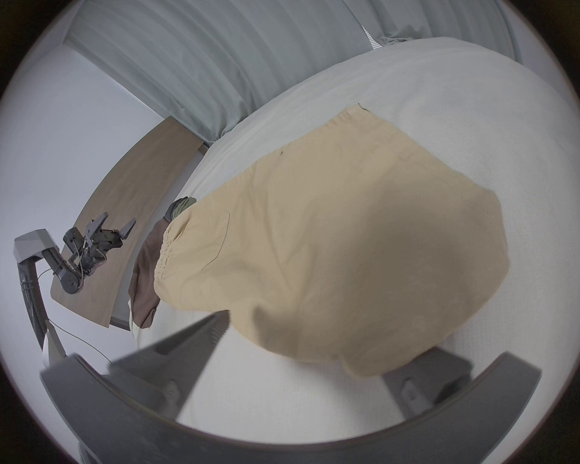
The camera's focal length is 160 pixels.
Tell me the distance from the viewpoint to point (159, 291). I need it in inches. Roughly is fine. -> 9in.
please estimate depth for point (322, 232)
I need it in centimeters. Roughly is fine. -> 13cm.
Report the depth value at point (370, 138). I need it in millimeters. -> 151mm.
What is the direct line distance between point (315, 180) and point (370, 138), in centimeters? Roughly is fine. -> 8cm.
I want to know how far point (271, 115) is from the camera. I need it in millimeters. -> 509mm.
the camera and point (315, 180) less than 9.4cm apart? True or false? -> False.
